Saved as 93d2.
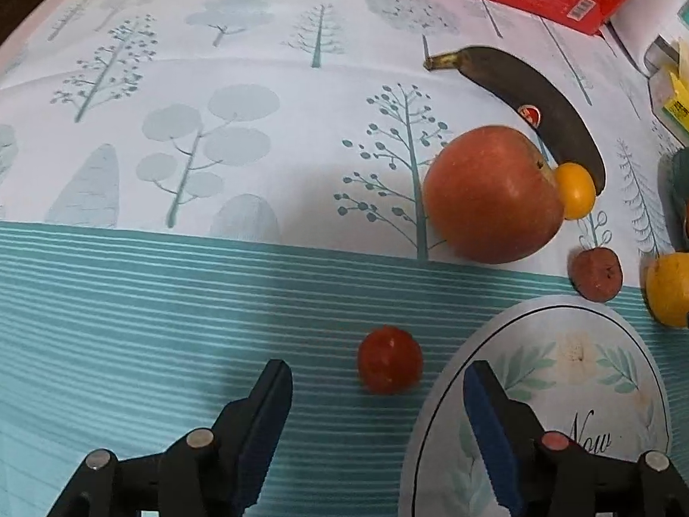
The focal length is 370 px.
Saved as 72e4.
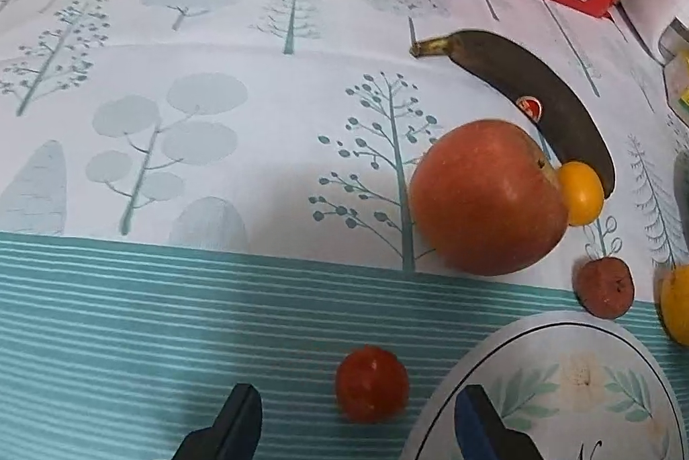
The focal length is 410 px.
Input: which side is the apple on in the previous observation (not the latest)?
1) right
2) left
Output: 1)
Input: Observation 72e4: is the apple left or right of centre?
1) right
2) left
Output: 1)
